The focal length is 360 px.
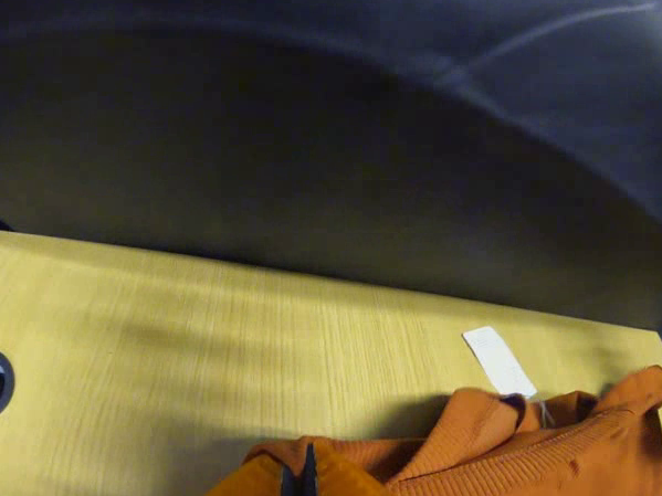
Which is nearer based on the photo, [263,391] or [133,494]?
[133,494]

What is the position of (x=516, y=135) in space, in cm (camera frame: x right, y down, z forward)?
(9.2, -6.7, 15.1)

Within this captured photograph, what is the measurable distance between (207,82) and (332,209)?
103mm

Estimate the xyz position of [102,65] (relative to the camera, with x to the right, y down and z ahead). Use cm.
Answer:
(-9.5, -9.7, 11.1)

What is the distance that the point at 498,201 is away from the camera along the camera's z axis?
19.0 centimetres

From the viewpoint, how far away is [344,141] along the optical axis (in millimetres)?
159

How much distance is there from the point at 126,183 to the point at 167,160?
1.32 inches

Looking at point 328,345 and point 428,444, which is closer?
point 428,444

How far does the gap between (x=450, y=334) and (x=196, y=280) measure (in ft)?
0.62

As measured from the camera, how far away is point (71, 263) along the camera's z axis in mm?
196

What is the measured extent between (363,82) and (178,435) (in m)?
0.20

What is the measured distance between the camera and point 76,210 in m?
0.19

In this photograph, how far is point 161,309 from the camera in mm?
193

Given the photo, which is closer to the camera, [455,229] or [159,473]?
[159,473]

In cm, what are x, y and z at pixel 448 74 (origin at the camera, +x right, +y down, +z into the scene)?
(5.0, -8.6, 12.9)

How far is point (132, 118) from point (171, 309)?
0.13 metres

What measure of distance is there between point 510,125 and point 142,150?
0.18 meters

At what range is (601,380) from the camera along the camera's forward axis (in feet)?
0.89

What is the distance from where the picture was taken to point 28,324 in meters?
0.15

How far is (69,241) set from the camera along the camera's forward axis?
0.682 feet

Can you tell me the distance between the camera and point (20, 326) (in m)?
0.15
